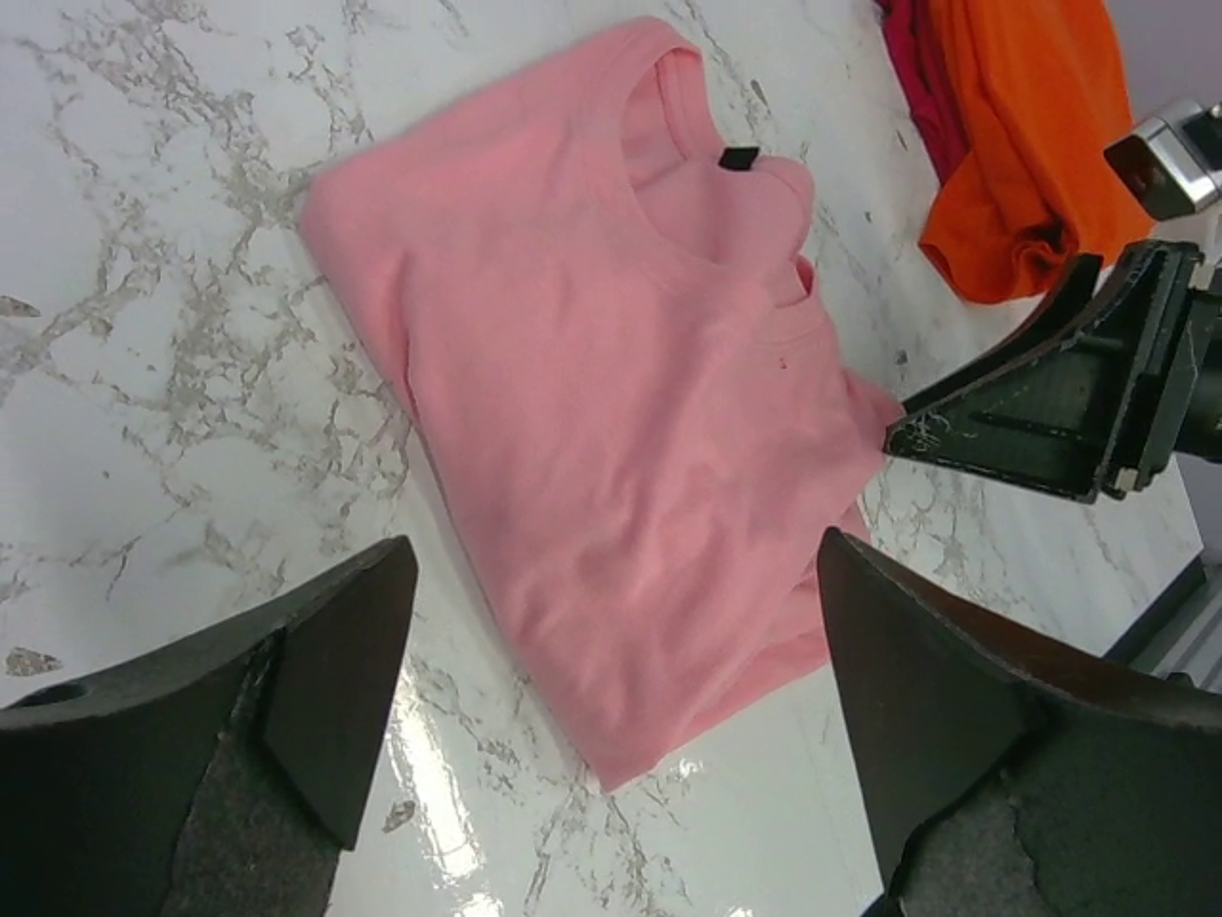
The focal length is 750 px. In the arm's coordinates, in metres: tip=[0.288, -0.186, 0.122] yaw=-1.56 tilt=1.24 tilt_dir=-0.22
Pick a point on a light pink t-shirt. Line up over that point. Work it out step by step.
Light pink t-shirt: at (583, 300)
Where the gripper would land: (422, 604)
Gap right in the image ≈ 0.039 m
Gap up in the image ≈ 0.105 m
Image right, in the arm's axes = (cos(yaw), sin(yaw)) = (cos(-1.56), sin(-1.56)) = (0.011, -1.000)
Image up, in the arm's axes = (-sin(yaw), cos(yaw)) = (1.000, 0.011)
Move = gap right · image right + gap up · image up = 0.039 · (0.011, -1.000) + 0.105 · (1.000, 0.011) = (0.105, -0.038) m
New position = tip + move = (0.288, -0.186) + (0.105, -0.038) = (0.393, -0.224) m
Length of the move = √(0.105² + (-0.038)²) = 0.112 m
Lined up to begin with (within 0.02 m)? 0.112 ≥ 0.02, so no
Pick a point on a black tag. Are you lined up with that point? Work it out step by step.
Black tag: at (736, 157)
Where the gripper would land: (422, 604)
Gap right in the image ≈ 0.110 m
Gap up in the image ≈ 0.193 m
Image right, in the arm's axes = (cos(yaw), sin(yaw)) = (cos(-1.56), sin(-1.56)) = (0.011, -1.000)
Image up, in the arm's axes = (-sin(yaw), cos(yaw)) = (1.000, 0.011)
Move = gap right · image right + gap up · image up = 0.110 · (0.011, -1.000) + 0.193 · (1.000, 0.011) = (0.194, -0.108) m
New position = tip + move = (0.288, -0.186) + (0.194, -0.108) = (0.482, -0.294) m
Length of the move = √(0.194² + (-0.108)²) = 0.222 m
Lined up (within 0.02 m)? 0.222 ≥ 0.02, so no
